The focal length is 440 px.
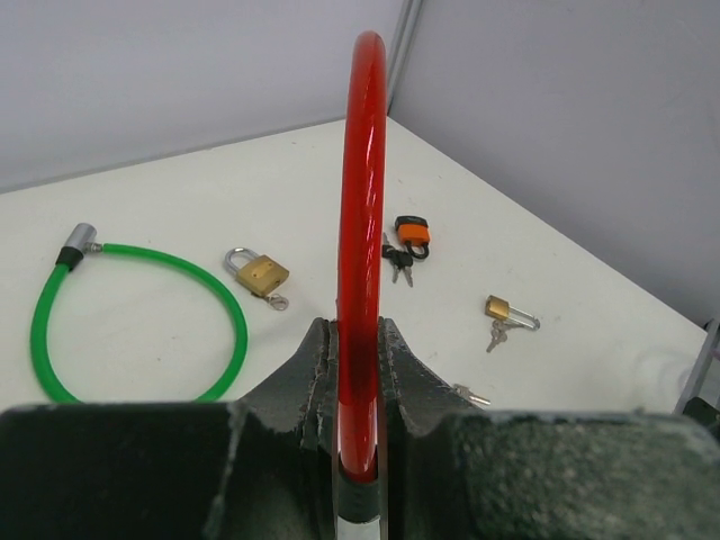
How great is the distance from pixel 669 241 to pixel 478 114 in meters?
0.389

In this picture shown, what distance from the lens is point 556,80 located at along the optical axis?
0.713 metres

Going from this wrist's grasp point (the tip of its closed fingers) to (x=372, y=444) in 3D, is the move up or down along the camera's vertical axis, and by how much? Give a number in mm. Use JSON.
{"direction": "down", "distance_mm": 34}

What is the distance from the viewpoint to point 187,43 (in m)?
0.586

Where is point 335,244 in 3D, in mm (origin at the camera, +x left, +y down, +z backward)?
(33, -40, -590)

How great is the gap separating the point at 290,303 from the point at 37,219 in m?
0.303

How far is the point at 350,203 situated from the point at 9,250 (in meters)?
0.493

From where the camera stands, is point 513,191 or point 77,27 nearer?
point 77,27

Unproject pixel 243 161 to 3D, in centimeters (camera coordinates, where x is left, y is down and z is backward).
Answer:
(18.0, -17.3, -67.5)

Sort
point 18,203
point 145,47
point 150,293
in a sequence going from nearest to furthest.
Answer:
point 150,293, point 18,203, point 145,47

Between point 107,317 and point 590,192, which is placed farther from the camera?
point 590,192

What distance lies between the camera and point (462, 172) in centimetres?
82.1

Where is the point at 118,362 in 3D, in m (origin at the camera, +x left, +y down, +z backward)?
(0.222, 0.081, -0.401)

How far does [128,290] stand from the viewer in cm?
45.9

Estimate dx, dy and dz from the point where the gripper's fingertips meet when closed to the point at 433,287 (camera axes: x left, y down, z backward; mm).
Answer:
(-96, -1, -429)

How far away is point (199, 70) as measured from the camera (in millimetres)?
623

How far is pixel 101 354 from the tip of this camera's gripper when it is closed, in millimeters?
352

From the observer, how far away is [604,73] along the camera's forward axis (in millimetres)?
663

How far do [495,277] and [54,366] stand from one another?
20.64 inches

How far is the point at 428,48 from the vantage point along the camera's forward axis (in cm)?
84.8

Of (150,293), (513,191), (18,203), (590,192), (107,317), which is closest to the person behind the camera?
(107,317)

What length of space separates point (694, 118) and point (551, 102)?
20.3 cm

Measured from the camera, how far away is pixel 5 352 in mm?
382

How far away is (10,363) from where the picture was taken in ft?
1.234

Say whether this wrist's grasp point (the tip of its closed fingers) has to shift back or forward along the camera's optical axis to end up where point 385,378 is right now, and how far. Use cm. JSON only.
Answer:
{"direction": "back", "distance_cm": 5.5}

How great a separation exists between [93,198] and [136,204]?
0.049 m

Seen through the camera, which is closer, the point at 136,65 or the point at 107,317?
the point at 107,317
